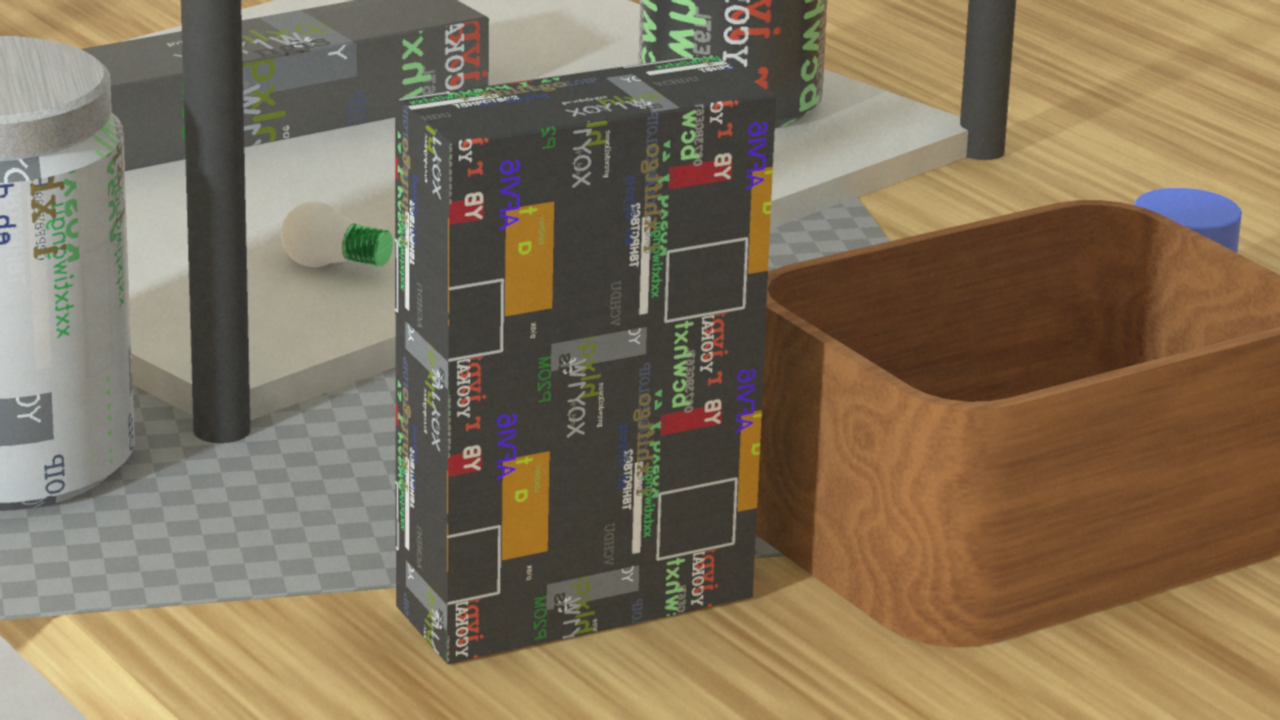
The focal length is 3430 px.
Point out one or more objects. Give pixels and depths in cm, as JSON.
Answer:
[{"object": "bin", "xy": [1035, 466], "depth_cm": 102.5}, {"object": "bulb", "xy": [332, 237], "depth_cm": 124.8}]

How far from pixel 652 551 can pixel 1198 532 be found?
0.575 feet

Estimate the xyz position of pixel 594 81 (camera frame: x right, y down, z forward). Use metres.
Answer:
(-0.013, -0.081, 1.001)

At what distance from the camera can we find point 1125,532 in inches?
41.64

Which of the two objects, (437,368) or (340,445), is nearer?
(437,368)

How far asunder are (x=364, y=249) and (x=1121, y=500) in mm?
325

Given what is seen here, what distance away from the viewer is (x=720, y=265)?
3.314 feet

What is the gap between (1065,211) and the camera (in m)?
1.154

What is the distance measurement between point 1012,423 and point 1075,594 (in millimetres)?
72

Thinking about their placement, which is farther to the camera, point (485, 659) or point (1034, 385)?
point (1034, 385)

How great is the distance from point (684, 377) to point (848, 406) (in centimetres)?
5.6

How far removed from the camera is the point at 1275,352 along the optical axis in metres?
1.064

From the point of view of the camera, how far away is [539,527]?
1.017 metres

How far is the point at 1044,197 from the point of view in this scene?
1.379 metres

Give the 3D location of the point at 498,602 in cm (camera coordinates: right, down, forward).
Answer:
(-4.2, 7.2, 102.1)

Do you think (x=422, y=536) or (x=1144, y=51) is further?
(x=1144, y=51)

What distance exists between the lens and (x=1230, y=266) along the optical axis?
1.119m

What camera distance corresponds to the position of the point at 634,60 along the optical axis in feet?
4.847
